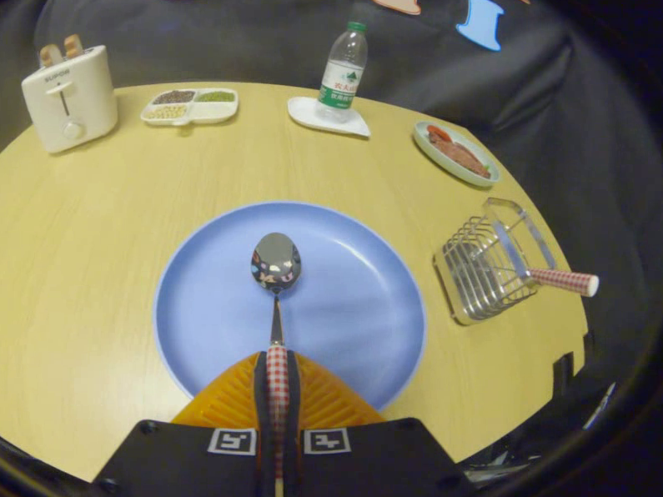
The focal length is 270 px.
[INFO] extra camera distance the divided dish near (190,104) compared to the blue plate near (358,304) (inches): 5
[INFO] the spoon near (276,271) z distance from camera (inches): 7
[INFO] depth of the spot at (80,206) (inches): 8
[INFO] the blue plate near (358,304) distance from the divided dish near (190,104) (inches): 17
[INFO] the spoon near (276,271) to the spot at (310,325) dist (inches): 2
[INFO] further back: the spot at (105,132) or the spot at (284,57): spot at (284,57)
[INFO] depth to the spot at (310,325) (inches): 8
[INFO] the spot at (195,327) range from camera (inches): 7
